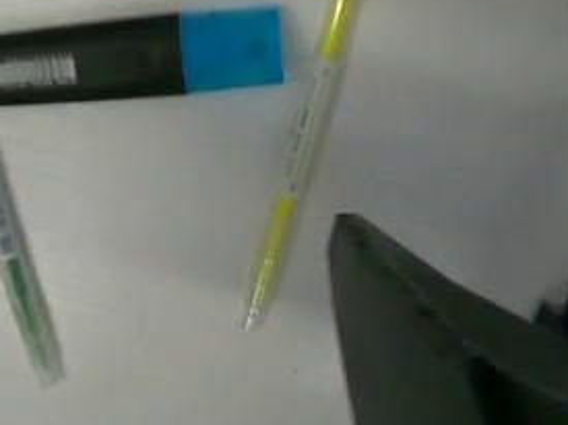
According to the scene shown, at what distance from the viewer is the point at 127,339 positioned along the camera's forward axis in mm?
300

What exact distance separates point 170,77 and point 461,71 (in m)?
0.098

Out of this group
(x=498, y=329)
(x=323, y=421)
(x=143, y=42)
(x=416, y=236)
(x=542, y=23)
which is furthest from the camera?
(x=323, y=421)

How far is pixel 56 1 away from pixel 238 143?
7.8 centimetres

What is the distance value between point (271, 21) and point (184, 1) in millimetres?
31

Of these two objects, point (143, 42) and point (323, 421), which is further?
point (323, 421)

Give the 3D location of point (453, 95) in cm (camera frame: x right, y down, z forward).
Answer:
(5.6, -4.0, 27.9)

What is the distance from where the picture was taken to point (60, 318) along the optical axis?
29.6 centimetres

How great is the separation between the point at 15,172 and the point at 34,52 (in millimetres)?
47

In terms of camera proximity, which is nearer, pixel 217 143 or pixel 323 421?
pixel 217 143

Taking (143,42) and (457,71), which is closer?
(143,42)

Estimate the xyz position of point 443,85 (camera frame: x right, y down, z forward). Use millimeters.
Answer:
(53, -43, 278)

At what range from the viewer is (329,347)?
0.307 metres

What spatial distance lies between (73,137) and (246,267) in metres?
0.077

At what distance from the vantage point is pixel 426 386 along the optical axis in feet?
0.308

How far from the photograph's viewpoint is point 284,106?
276 mm

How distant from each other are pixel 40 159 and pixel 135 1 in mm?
65

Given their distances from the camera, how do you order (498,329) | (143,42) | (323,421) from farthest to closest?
(323,421) > (143,42) > (498,329)

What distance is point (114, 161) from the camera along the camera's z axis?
278mm

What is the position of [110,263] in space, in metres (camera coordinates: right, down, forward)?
(-0.063, 0.018, 0.290)

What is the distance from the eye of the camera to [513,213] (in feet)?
0.967

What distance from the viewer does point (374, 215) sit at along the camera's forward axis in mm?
291

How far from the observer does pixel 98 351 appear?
30.1 cm
